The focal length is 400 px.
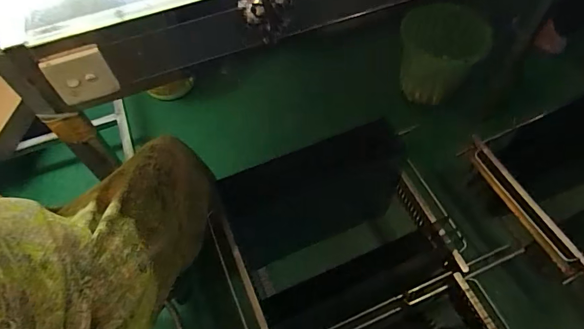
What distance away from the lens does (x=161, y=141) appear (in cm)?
74.2

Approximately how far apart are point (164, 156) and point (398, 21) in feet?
2.720

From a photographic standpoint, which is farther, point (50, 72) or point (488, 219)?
point (488, 219)

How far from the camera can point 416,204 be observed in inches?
38.55

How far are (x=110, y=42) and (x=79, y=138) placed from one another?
8.70 inches

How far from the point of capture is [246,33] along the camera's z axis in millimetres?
645

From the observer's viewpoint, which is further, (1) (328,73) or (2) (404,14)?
(1) (328,73)

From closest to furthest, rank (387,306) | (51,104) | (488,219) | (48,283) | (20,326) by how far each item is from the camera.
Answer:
(20,326)
(48,283)
(51,104)
(387,306)
(488,219)

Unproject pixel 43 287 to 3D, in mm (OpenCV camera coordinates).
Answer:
(-230, 114, 375)

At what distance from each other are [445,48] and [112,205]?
3.436ft

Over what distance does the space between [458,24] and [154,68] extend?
93.1 cm

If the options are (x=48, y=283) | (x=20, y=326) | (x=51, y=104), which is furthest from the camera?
(x=51, y=104)

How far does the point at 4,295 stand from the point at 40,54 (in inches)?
16.78

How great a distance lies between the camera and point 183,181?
29.36 inches

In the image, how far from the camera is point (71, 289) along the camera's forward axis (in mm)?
412

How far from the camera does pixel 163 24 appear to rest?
23.57 inches

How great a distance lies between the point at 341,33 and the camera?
1253 millimetres

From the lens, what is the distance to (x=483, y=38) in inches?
46.73

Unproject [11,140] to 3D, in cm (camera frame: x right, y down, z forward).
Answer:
(-80.4, -7.0, 115.9)

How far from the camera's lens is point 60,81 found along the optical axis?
0.604 metres

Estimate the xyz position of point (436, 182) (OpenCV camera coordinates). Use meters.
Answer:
(0.430, 0.054, 1.203)

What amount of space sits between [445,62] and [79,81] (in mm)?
1006

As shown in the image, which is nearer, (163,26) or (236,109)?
(163,26)
